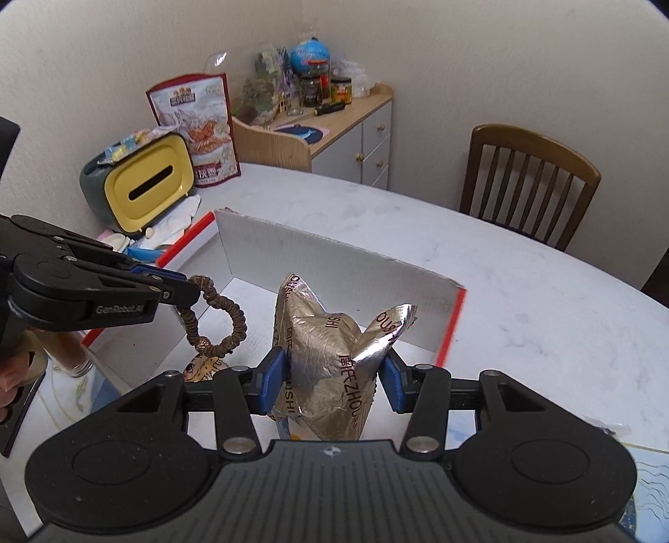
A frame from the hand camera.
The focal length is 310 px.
Between the spot at (182,364) and the spot at (203,282), the more distant from the lens is the spot at (182,364).
Of the two, the spot at (288,200) and the spot at (376,328), the one nearest the camera is the spot at (376,328).
In this image, the spot at (397,147) is behind the spot at (476,156) by roughly 245 millimeters.
The 3D distance between the spot at (476,156) and the spot at (288,200) comes to 661 millimeters.
The camera sees the spot at (451,205) at a depth of 1153 millimeters.
The segment joining the spot at (182,364) and the spot at (397,147) has a length of 1061 millimeters.
A string stretched from the spot at (376,328) to the spot at (451,205) would measure 1163 millimeters.
